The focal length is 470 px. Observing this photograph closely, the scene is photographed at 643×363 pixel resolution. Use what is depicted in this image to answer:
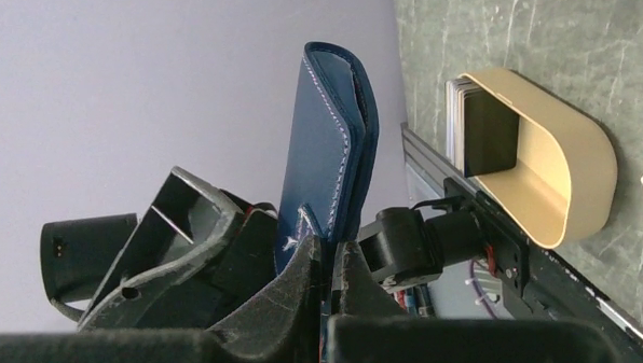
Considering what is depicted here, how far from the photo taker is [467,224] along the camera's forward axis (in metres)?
0.546

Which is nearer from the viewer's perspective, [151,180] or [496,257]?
[496,257]

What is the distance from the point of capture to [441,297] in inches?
32.37

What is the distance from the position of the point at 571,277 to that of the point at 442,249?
0.158m

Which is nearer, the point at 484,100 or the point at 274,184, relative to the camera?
the point at 484,100

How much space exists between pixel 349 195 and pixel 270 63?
2.060ft

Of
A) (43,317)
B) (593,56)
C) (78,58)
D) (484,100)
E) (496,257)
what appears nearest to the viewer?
(593,56)

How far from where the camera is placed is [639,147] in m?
0.290

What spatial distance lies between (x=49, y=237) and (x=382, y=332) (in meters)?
0.336

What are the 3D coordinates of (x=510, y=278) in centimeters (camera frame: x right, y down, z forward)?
(21.1, 10.8, 50.4)

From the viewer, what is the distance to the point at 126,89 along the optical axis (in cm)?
71.2

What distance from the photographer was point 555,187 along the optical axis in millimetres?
391

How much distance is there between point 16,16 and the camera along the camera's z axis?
657 mm

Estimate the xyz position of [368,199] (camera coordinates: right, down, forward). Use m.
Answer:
(0.087, 0.034, 0.853)

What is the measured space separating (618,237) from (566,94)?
11.5cm

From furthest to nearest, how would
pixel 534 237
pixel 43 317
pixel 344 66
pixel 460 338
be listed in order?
pixel 43 317 → pixel 534 237 → pixel 344 66 → pixel 460 338

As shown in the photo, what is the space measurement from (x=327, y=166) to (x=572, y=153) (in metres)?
0.227

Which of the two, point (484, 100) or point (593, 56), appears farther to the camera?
point (484, 100)

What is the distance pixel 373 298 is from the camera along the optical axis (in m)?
0.091

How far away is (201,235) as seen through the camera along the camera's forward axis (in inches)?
9.27

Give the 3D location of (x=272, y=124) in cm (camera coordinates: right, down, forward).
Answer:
(-7.8, -9.2, 76.6)

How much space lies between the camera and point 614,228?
332mm

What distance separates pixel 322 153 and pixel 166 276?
0.114m
